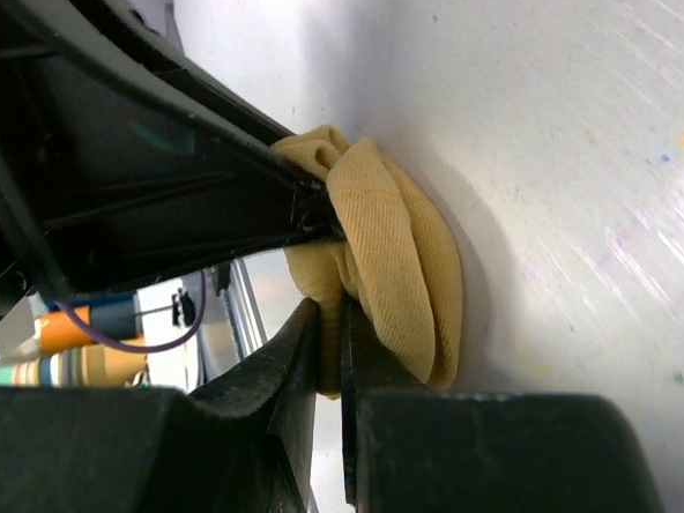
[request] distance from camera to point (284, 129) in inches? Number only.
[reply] 5.6
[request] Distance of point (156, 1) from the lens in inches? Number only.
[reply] 22.5
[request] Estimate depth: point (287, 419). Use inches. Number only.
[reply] 3.2
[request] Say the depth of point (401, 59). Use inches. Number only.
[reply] 4.6
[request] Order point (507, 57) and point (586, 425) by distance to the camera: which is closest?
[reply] point (586, 425)
